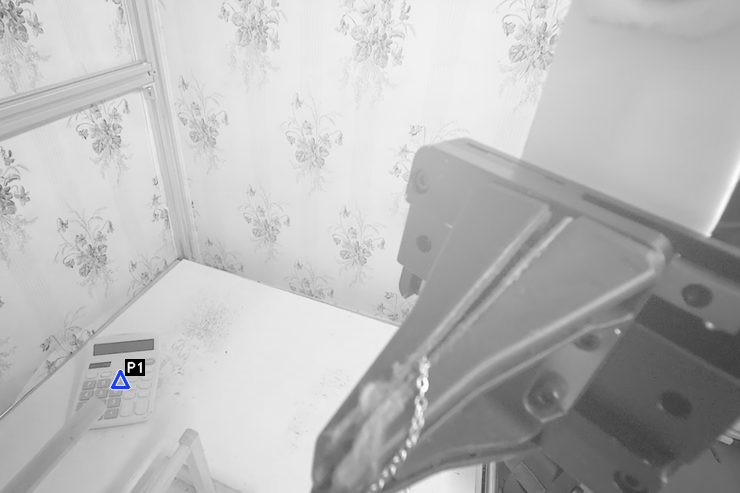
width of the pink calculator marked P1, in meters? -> 0.127 metres
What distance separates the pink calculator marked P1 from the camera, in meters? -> 0.639 metres
